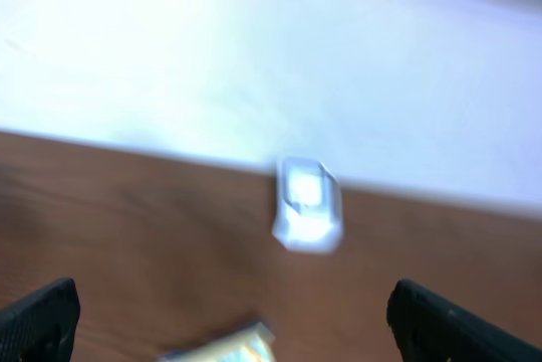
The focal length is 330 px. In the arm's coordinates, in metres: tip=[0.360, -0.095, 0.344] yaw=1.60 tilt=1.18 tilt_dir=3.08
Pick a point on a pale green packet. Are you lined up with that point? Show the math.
Pale green packet: pixel (241, 347)
Spot straight below the gripper: below the picture
Gap right in the picture ≈ 0.083 m
Gap up in the picture ≈ 0.068 m
Picture right, in the arm's axes = (cos(yaw), sin(yaw)) = (cos(1.60), sin(1.60)) = (-0.029, 1.000)
Picture up, in the arm's axes = (-sin(yaw), cos(yaw)) = (-1.000, -0.029)
Move = gap right × picture right + gap up × picture up = 0.083 × (-0.029, 1.000) + 0.068 × (-1.000, -0.029) = (-0.070, 0.081) m
Goal = tip + move = (0.360, -0.095) + (-0.070, 0.081) = (0.290, -0.014) m
Distance to move = √((-0.070)² + 0.081²) = 0.107 m
Lined up (within 0.02 m)? 0.107 ≥ 0.02, so no
